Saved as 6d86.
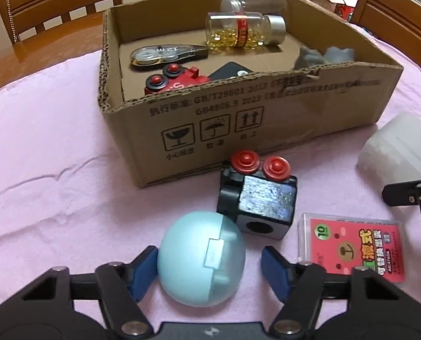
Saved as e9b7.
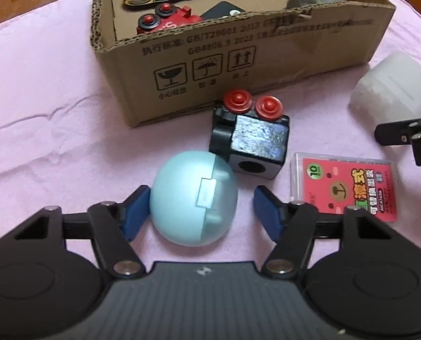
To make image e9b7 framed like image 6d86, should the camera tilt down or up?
up

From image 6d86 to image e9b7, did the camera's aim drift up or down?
down

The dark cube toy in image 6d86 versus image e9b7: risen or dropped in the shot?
dropped

